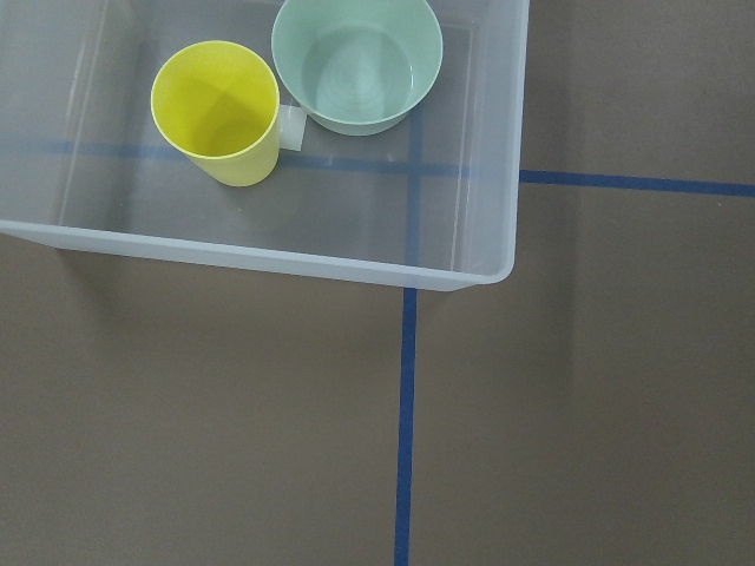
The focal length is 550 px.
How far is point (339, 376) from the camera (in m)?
0.388
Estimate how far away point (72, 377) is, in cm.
37.8
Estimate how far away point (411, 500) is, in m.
0.379
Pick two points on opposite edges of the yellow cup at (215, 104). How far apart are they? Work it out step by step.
Real span ≈ 8.3 cm
Opposite edges: (215, 41), (215, 178)
Span in pixels = 178 - 41 = 137 px
